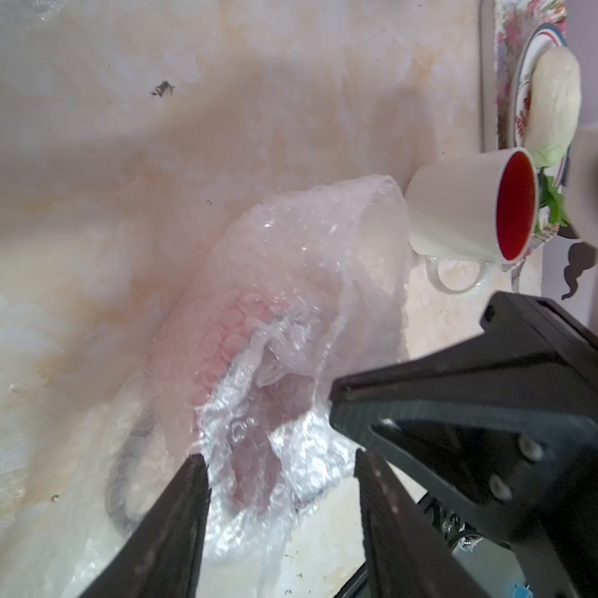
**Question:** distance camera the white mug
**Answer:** 256 mm

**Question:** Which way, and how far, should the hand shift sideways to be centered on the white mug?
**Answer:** right: 149 mm

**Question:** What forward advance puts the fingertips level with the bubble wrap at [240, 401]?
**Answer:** 34 mm

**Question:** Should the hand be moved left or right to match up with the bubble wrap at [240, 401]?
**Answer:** left

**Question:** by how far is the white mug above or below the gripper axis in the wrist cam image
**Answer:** up: 31 mm

